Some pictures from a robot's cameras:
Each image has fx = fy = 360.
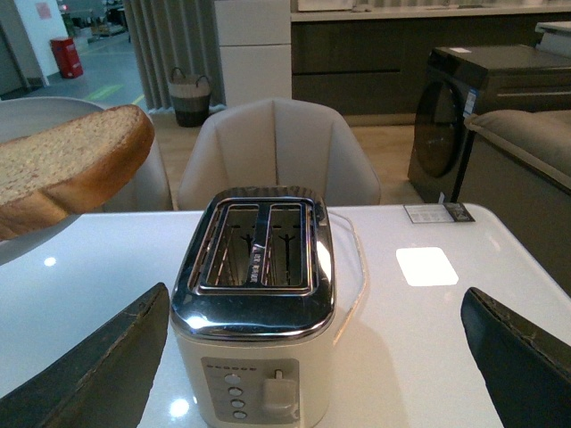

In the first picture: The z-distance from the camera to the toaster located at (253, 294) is 12.4 inches.
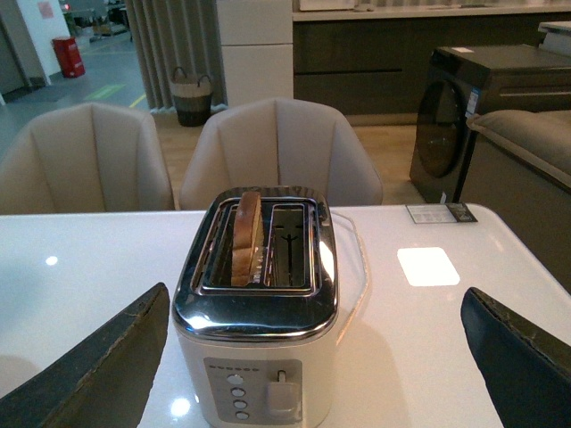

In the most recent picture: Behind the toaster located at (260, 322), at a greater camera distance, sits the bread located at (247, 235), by 2.2 inches.
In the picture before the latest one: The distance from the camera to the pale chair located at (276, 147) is 37.0 inches.
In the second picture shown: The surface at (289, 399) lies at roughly 11.7 inches from the camera.
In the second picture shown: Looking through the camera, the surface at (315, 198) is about 17.9 inches away.
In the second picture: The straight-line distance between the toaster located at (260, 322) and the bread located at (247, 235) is 3.5 inches.
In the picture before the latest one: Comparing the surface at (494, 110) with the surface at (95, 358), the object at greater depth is the surface at (494, 110).
